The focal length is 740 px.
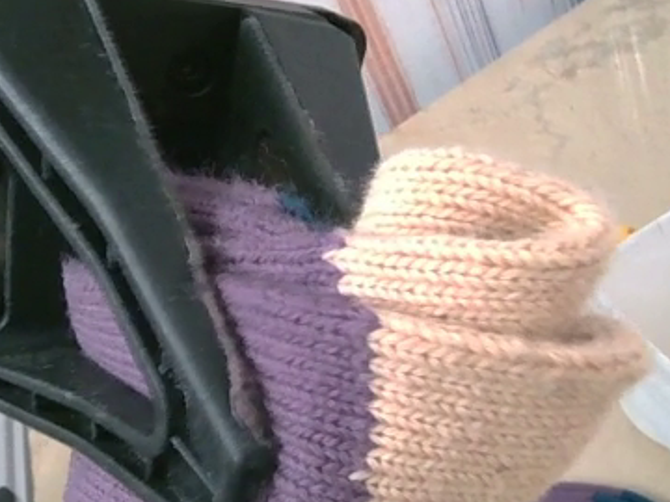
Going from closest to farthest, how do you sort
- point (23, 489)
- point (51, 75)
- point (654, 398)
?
1. point (51, 75)
2. point (654, 398)
3. point (23, 489)

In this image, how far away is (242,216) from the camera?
8.0 centimetres

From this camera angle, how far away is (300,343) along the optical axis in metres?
0.066

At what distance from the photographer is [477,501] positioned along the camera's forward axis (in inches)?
2.55

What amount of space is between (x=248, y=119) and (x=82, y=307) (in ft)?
0.150

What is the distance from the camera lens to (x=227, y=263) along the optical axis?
0.252 ft

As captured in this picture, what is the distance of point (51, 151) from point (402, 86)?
72.4cm

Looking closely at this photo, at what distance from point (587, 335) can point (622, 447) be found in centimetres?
36.4

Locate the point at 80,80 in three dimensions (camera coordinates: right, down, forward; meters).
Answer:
(-0.031, -0.021, 0.089)

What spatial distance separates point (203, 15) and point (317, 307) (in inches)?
2.77

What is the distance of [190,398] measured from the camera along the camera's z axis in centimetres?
7.1

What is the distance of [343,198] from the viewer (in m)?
0.099

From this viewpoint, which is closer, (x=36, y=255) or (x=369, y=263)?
(x=369, y=263)

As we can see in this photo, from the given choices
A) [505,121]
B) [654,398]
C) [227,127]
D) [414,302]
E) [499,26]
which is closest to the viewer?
[414,302]

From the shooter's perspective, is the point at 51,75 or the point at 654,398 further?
the point at 654,398

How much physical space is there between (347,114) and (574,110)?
555mm

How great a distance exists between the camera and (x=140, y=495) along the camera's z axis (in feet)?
0.263

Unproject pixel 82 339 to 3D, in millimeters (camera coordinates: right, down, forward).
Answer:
(-36, 13, 101)

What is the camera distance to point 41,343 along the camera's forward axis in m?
0.106

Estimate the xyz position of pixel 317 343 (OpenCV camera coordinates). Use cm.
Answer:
(-0.2, 0.8, 6.5)

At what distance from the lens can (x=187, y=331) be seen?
0.072m

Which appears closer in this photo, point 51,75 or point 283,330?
point 283,330
